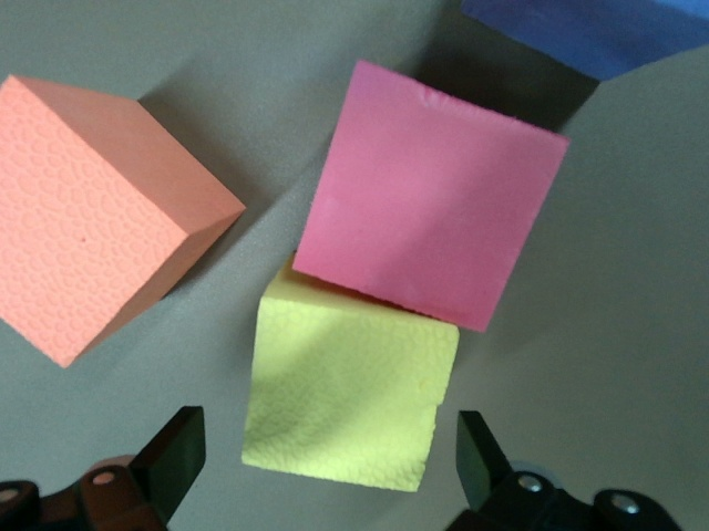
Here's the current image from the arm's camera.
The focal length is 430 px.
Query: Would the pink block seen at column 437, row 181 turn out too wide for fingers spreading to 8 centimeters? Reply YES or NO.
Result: NO
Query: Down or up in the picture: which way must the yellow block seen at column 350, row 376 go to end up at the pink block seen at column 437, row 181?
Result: up
